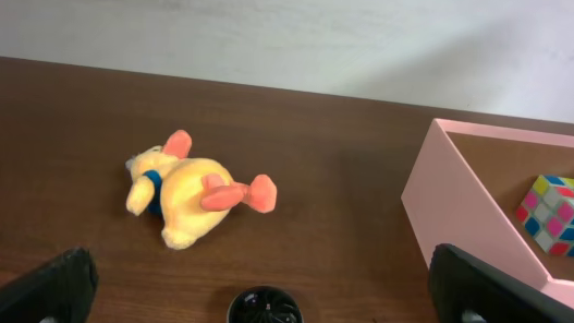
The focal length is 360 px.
To get to the yellow-orange plush toy, must the colour cube at (564, 210) move right or left in the picture? -> Left
left or right: which way does the colour cube at (564, 210) go to reach the black round disc? -> Left
Would the fingertips move past the colour cube at (564, 210) with the gripper advancing 110 millimeters? -> No
If the camera-carrying gripper advances 200 millimeters, do the fingertips stop short of the point even with the black round disc? -> No
Approaching the black round disc: gripper up or down in frame? -> Down
Which way, up or down in the image, would the colour cube at (564, 210) have to slide to end up at the black round disc? -> Down
If you start at the yellow-orange plush toy and move toward the black round disc in the picture, do you go down or up? -> Down
